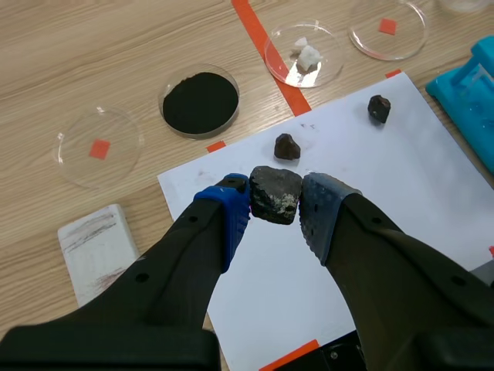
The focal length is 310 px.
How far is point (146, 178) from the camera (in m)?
0.311
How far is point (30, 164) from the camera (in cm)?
32.1
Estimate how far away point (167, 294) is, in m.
0.076
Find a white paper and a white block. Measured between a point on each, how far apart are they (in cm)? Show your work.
White paper: at (432, 178), depth ≈ 30.1 cm
White block: at (99, 249), depth ≈ 27.8 cm
Difference in the image plane ≈ 32.8 cm
Depth difference = 30.1 - 27.8 = 2.3 cm
Distance = √(difference in the image plane² + depth difference²) = √(32.8² + 2.3²) = 32.9 cm
